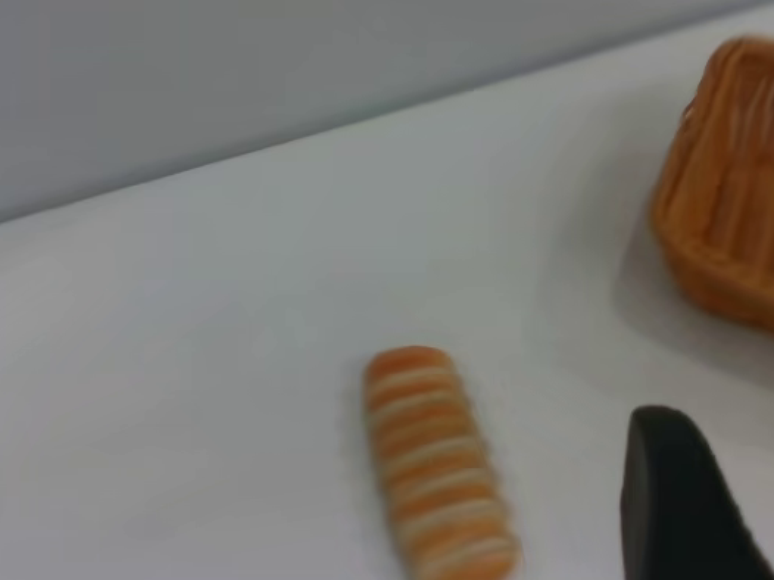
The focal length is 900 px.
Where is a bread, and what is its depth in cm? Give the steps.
Location: (448, 514)
Opposite edges: (384, 493), (485, 457)
Size in pixels = √((485 − 384)² + (493 − 457)²) = 107 px
Physical size ≈ 5.8 cm
Depth = focal length × physical size / size in pixels = 900 × 5.8 / 107 = 48.8 cm
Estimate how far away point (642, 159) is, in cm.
66.7
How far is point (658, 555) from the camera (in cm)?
8.7
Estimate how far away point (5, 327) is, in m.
0.58
